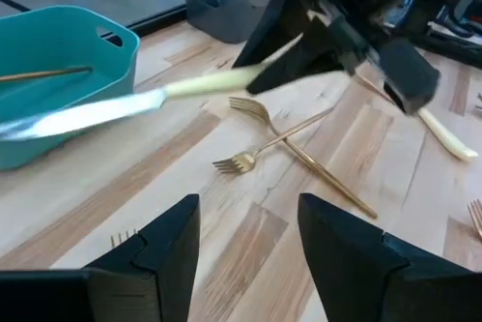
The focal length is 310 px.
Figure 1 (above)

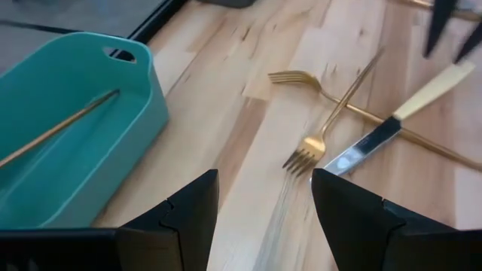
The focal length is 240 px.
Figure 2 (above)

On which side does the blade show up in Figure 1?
left

